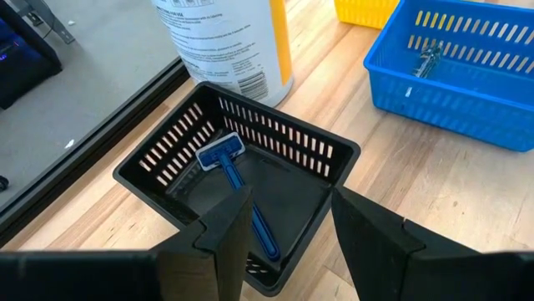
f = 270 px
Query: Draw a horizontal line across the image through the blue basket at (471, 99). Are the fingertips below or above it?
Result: Below
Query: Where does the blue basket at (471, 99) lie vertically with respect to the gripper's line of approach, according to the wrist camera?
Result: Up by 0.026 m
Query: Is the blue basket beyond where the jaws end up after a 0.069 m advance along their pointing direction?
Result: Yep
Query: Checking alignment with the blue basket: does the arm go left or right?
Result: Right
